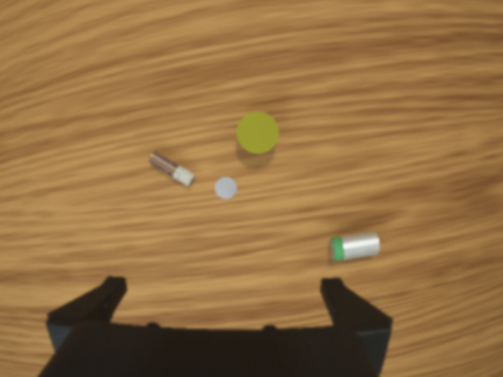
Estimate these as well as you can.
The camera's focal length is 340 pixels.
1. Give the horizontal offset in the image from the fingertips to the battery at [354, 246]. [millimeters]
Right 125 millimetres
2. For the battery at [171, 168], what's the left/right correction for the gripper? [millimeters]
Left 66 millimetres
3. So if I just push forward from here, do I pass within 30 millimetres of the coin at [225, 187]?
Yes
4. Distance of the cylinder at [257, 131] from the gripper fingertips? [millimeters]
204 millimetres
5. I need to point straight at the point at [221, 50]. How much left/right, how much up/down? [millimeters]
Left 14 millimetres / up 140 millimetres
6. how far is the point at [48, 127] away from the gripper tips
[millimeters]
333 millimetres
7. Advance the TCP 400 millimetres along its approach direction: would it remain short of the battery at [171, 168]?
No
